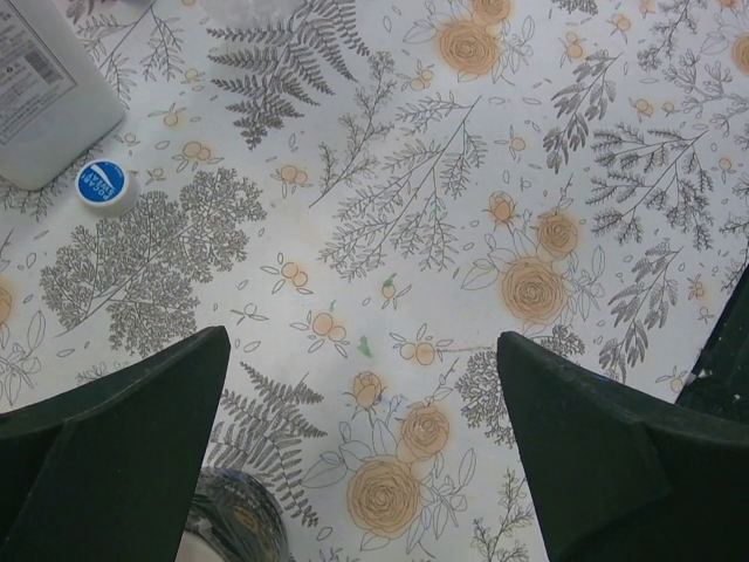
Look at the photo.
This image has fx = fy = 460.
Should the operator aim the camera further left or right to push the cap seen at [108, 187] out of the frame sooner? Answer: right
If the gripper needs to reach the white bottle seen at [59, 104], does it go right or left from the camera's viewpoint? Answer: left
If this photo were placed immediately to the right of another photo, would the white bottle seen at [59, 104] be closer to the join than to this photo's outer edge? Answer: yes
